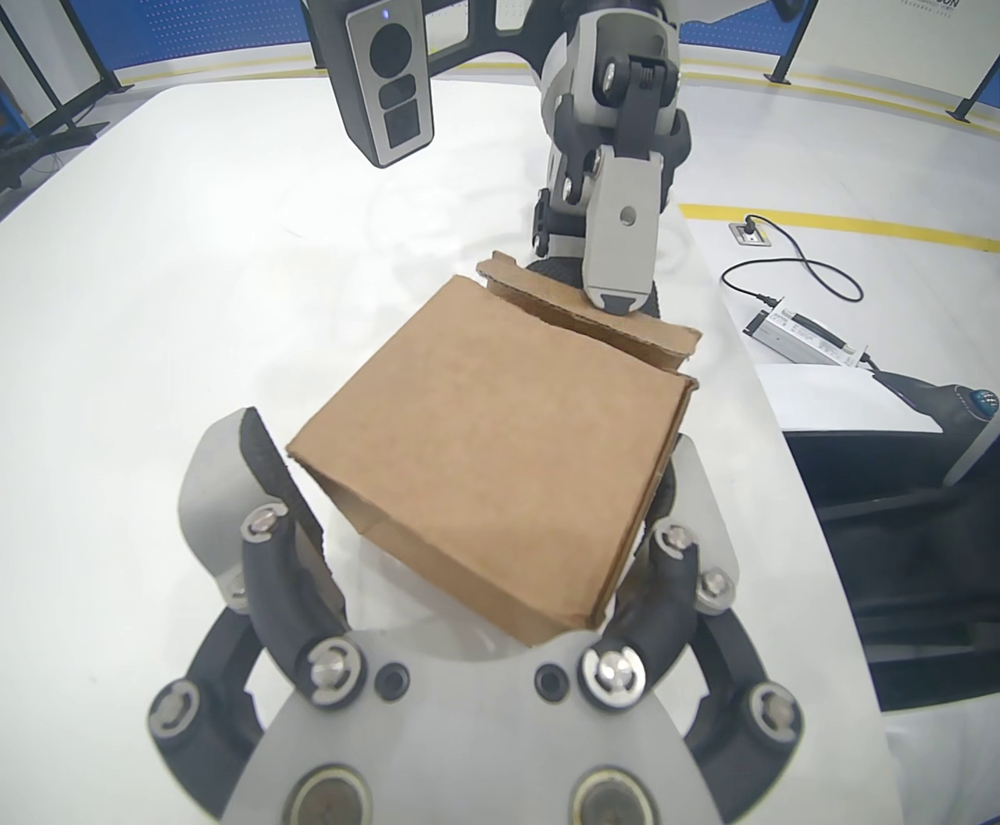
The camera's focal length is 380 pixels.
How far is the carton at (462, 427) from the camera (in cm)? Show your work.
Actual span ≈ 8.9 cm
Opposite edges: (347, 381), (650, 503)
Span in the image = √((650 - 347)² + (503 - 381)²) = 327 px
Depth = focal length · actual span / span in the image = 380 · 8.9 / 327 = 10.3 cm
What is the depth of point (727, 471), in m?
0.182
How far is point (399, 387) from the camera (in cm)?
10.8
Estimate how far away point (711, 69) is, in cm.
219.8
